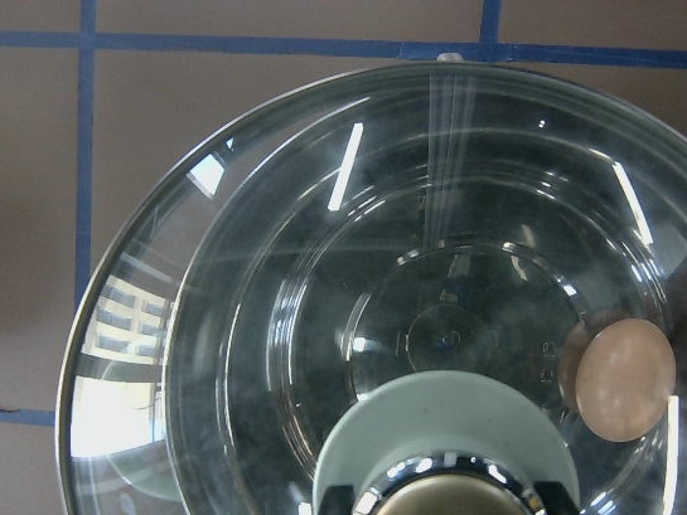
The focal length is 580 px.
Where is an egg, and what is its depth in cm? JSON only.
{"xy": [627, 370], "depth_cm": 25.2}
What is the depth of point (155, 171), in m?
0.355
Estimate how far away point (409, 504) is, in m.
0.127
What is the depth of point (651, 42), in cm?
32.5
